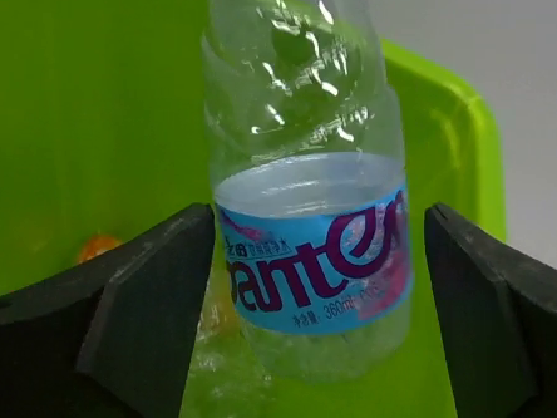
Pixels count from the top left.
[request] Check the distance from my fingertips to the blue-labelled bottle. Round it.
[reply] 3 cm from the fingertips.
